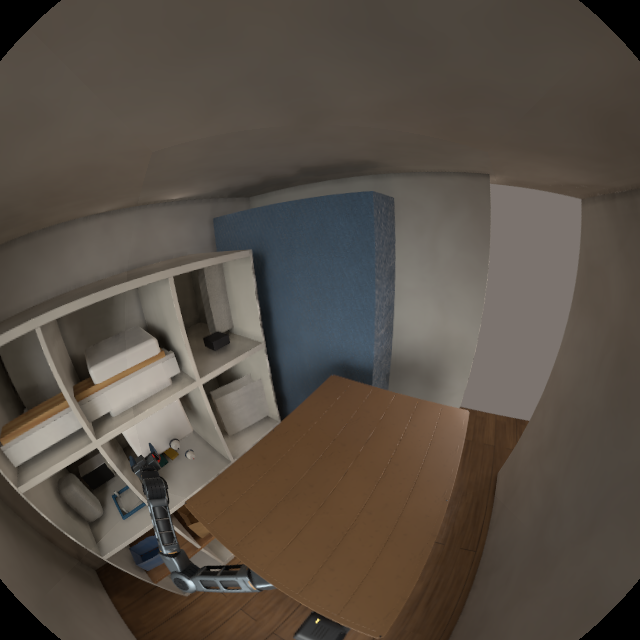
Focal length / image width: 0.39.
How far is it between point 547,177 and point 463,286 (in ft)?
2.427

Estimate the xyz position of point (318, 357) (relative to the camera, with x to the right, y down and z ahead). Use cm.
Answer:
(-0.9, 21.3, 139.7)

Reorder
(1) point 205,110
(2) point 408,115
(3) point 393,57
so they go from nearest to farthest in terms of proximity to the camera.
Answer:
(3) point 393,57
(1) point 205,110
(2) point 408,115

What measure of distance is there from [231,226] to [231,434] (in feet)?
4.240

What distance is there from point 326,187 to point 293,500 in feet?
5.120

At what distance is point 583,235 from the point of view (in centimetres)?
78.9

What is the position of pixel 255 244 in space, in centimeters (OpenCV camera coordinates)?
(-37.7, -44.1, 137.2)

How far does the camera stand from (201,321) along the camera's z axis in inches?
62.23

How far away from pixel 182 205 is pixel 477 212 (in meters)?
1.725

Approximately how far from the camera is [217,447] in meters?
1.174

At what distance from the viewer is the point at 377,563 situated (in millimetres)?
331

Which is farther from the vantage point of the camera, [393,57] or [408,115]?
[408,115]

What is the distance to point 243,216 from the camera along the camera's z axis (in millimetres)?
1351

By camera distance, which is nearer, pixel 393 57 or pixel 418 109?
pixel 393 57

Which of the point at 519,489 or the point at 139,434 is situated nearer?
the point at 139,434

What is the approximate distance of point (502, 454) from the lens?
179.3cm

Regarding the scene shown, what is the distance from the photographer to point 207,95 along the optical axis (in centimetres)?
29.0

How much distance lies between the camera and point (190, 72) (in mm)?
205

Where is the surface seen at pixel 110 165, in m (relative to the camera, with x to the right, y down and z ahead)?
(-0.602, -0.444, 0.430)

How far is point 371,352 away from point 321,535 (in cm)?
87.5

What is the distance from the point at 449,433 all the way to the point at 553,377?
1252mm

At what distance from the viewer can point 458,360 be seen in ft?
4.277

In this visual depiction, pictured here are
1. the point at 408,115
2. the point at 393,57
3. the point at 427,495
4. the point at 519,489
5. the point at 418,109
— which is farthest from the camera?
the point at 519,489
